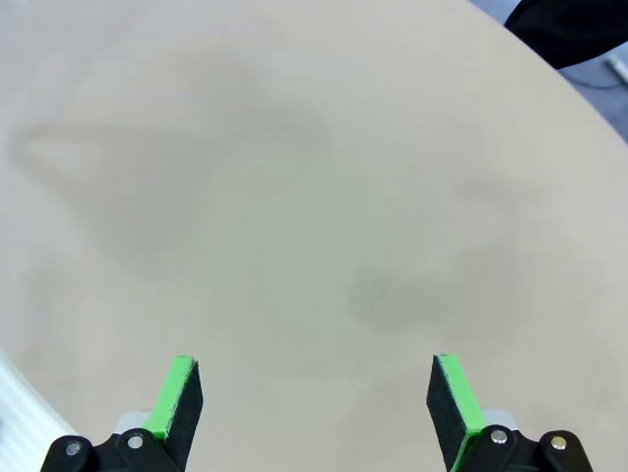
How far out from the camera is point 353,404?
0.325m

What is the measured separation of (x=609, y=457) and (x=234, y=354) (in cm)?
41.3

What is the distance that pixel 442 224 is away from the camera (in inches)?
13.42

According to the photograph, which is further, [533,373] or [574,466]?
[533,373]

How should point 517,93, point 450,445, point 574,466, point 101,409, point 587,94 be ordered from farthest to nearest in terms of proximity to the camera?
1. point 587,94
2. point 517,93
3. point 101,409
4. point 450,445
5. point 574,466

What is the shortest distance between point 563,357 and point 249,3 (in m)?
0.456

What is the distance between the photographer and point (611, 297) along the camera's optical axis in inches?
13.23

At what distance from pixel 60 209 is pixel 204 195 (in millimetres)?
146

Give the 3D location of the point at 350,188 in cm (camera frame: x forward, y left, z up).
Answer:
(34.3, -3.1, 3.9)

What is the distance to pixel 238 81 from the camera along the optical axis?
35.1 cm

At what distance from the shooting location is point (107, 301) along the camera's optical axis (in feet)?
1.088

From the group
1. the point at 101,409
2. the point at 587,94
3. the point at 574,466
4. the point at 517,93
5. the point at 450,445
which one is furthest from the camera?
the point at 587,94

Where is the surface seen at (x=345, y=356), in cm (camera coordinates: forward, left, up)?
(32.9, -2.6, -9.9)

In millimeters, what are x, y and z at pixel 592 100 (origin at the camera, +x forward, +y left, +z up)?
(1276, -1071, 532)

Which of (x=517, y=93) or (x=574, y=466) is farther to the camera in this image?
(x=517, y=93)

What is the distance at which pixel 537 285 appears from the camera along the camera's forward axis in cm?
33.7

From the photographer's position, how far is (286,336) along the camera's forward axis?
0.331m

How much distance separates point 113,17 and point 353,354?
0.411m

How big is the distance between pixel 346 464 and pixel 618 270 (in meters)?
0.328

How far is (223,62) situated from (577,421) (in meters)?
0.488

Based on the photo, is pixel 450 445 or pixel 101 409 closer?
pixel 450 445

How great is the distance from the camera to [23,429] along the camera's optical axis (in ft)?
1.452

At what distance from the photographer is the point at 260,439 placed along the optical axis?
12.66 inches
